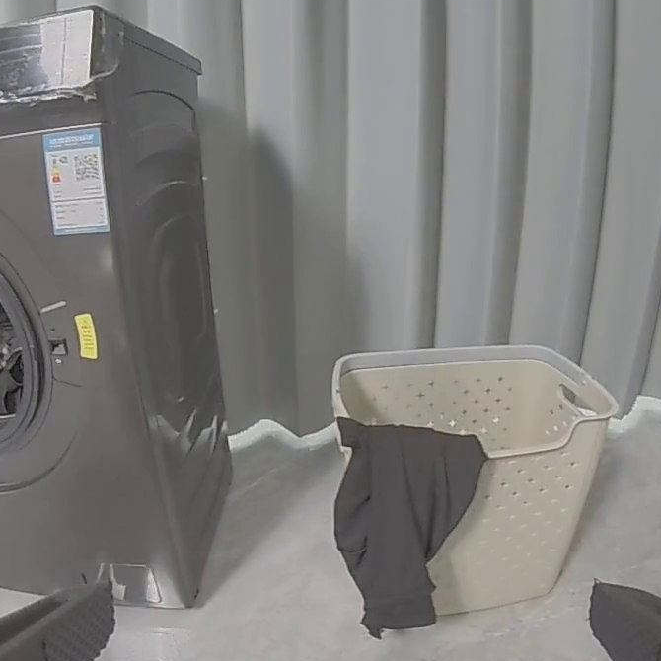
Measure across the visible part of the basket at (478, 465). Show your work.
Physical size ≈ 42.1 cm
Edge pixels: (471, 348), (487, 607)
Apparent size = √((487 - 471)² + (607 - 348)²) = 259 px
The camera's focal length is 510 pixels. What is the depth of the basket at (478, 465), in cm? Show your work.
Depth = focal length × physical size / apparent size = 510 × 42.1 / 259 = 82.9 cm
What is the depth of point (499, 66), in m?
0.938
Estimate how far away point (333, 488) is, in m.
1.052
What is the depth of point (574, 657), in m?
0.636
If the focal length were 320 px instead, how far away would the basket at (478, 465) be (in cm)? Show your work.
Depth = focal length × physical size / apparent size = 320 × 42.1 / 259 = 52.0 cm
